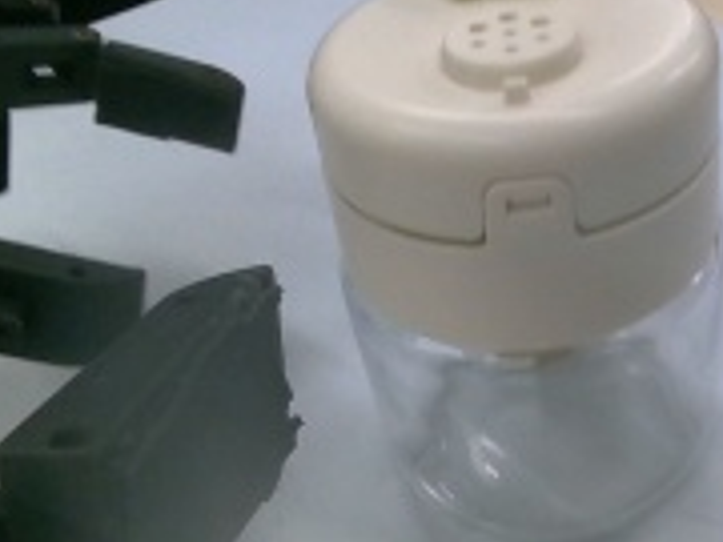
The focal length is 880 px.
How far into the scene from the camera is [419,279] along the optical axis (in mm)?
157

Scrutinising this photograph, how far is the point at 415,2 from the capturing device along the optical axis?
17.6 cm

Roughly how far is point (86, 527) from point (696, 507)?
0.170 m

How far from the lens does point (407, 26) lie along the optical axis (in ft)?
0.549

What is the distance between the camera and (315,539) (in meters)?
0.222

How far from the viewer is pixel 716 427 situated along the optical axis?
217 millimetres

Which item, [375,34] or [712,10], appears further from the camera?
[712,10]

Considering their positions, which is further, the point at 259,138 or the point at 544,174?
the point at 259,138

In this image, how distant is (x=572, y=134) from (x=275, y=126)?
26.2 cm

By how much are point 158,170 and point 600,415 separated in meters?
0.246

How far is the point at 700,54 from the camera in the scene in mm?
144

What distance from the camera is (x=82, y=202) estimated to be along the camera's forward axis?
1.200 feet

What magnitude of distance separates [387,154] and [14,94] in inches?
5.74

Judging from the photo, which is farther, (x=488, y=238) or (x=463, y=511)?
(x=463, y=511)

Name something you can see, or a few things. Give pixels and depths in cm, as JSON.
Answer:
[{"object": "jar", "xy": [528, 238], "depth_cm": 14.3}]

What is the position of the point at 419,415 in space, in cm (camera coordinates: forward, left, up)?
(19.0, -1.3, -3.1)

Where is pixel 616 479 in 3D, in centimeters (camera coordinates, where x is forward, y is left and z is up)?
(19.1, -5.8, -4.7)

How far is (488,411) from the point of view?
0.178 meters
